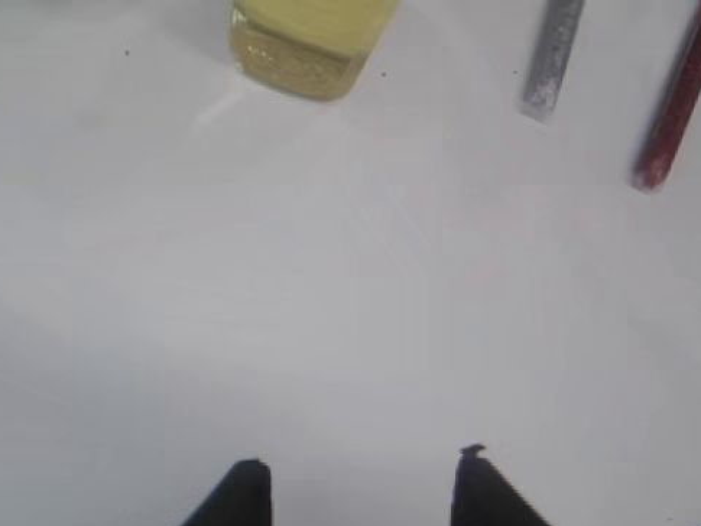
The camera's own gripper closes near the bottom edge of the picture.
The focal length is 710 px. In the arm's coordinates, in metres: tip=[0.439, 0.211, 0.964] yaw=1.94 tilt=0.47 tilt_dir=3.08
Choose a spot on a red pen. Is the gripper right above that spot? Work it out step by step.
Red pen: at (682, 96)
Going straight down, the gripper lands at: (263, 417)
Error right in the image: about 0.206 m
Error up in the image: about 0.161 m
Image right, in the arm's axes = (cos(yaw), sin(yaw)) = (cos(1.94), sin(1.94)) = (-0.361, 0.933)
Image up, in the arm's axes = (-sin(yaw), cos(yaw)) = (-0.933, -0.361)
Move = error right * image right + error up * image up = 0.206 * (-0.361, 0.933) + 0.161 * (-0.933, -0.361) = (-0.225, 0.134) m
New position = tip + move = (0.439, 0.211) + (-0.225, 0.134) = (0.214, 0.345) m
Distance to move = sqrt((-0.225)^2 + 0.134^2) = 0.262 m
Lined up (within 0.02 m)? 0.262 >= 0.02, so no
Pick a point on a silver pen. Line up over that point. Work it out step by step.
Silver pen: at (552, 58)
Going straight down, the gripper lands at: (263, 417)
Error right in the image: about 0.135 m
Error up in the image: about 0.173 m
Image right, in the arm's axes = (cos(yaw), sin(yaw)) = (cos(1.94), sin(1.94)) = (-0.361, 0.933)
Image up, in the arm's axes = (-sin(yaw), cos(yaw)) = (-0.933, -0.361)
Move = error right * image right + error up * image up = 0.135 * (-0.361, 0.933) + 0.173 * (-0.933, -0.361) = (-0.210, 0.064) m
New position = tip + move = (0.439, 0.211) + (-0.210, 0.064) = (0.229, 0.275) m
Distance to move = sqrt((-0.210)^2 + 0.064^2) = 0.220 m
Lined up already (within 0.02 m)? 0.220 >= 0.02, so no
